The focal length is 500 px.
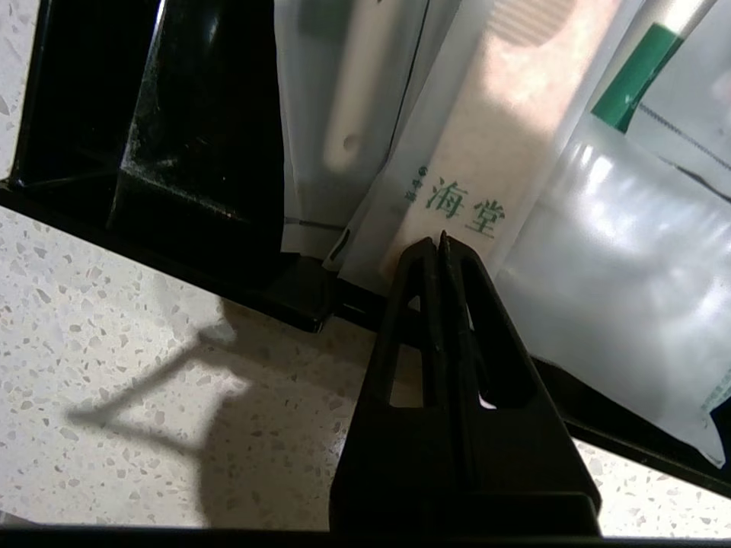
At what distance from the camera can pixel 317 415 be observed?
0.180 m

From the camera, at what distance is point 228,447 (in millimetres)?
187

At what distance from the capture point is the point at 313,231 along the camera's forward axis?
0.485 feet

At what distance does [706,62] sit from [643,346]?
71mm

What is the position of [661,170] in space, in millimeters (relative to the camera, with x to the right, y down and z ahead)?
(70, -24, 112)

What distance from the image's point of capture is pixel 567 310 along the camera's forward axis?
122 mm

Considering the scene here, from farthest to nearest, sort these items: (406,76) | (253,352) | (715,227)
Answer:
(253,352) > (406,76) > (715,227)

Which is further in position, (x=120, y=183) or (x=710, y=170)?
(x=120, y=183)

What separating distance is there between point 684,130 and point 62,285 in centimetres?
19.8

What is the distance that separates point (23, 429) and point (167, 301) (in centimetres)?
7.9

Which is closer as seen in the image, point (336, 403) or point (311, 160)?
point (311, 160)

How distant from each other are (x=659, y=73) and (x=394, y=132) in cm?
6.7

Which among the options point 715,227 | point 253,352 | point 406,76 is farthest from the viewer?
point 253,352

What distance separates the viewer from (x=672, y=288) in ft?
0.361

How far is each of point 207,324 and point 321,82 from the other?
91mm

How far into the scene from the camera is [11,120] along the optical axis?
164mm

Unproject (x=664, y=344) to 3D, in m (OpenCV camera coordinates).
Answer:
(0.068, 0.016, 0.109)

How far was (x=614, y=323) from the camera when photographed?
4.55 inches

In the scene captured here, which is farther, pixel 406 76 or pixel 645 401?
pixel 406 76

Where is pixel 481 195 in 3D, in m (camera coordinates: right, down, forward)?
(0.029, -0.019, 0.120)

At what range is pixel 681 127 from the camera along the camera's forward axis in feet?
0.396

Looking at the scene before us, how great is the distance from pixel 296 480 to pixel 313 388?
0.129ft

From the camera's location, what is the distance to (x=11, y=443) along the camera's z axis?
19.4cm
